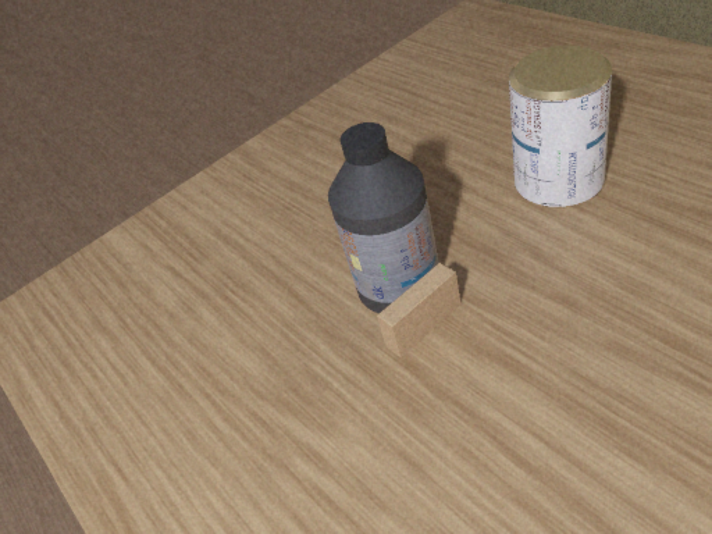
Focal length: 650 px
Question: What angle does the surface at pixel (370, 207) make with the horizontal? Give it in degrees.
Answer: 53

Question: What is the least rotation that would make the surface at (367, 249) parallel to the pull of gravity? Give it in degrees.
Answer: 0

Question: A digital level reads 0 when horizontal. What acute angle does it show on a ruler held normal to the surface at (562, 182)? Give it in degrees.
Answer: 0

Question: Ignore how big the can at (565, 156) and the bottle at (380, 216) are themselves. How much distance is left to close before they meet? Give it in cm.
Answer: 9.9

